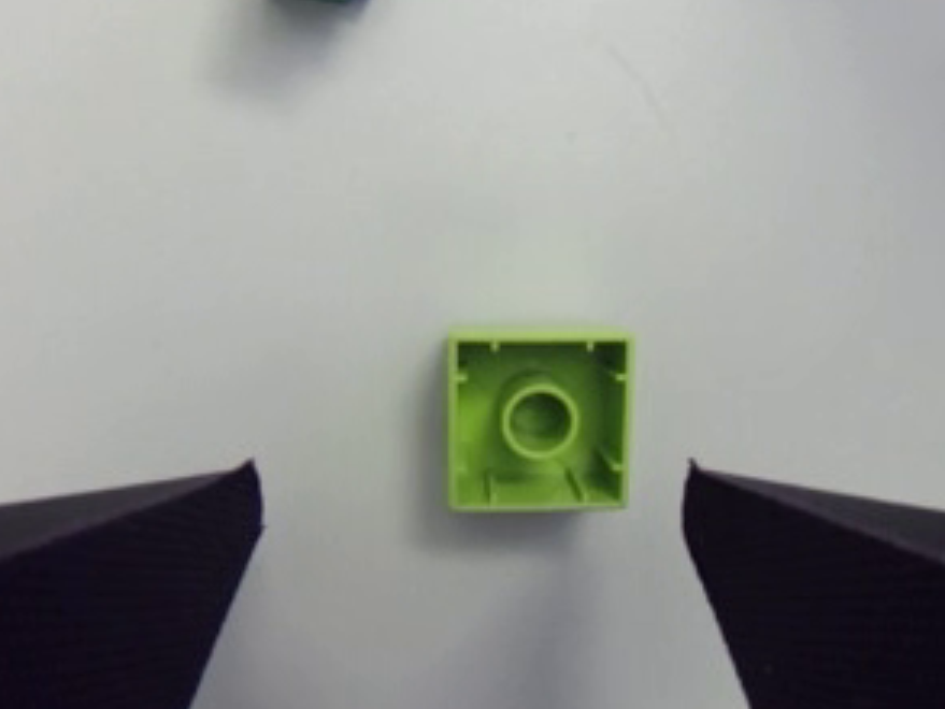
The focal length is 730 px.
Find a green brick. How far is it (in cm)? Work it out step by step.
Pixel: (540, 381)
Edges: (449, 420), (627, 420)
Span in pixels = 627 - 449 = 178 px
True span ≈ 3.2 cm
Depth = focal length × true span / span in pixels = 730 × 3.2 / 178 = 13.1 cm
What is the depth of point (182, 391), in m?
0.145
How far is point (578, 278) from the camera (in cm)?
14.4
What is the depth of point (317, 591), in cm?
14.8
